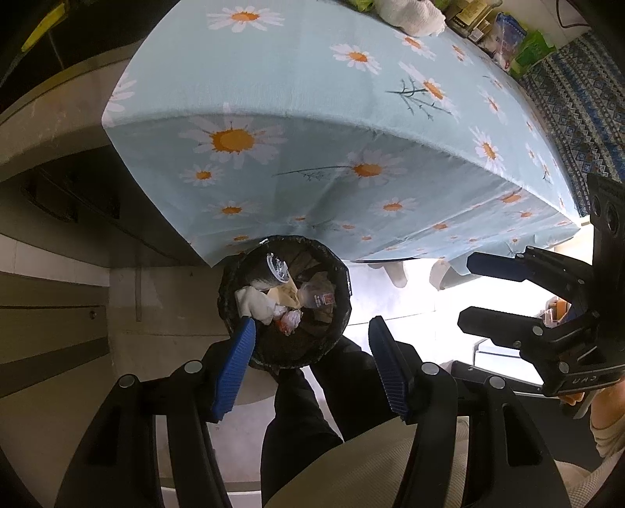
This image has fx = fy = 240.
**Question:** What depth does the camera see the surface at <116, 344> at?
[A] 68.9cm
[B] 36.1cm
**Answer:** A

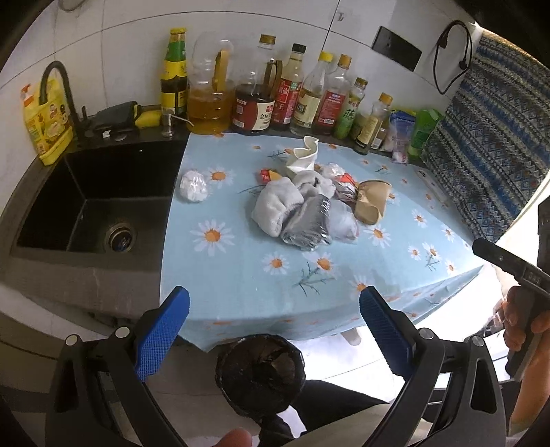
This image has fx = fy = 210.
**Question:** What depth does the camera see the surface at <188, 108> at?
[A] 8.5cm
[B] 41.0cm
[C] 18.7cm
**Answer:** B

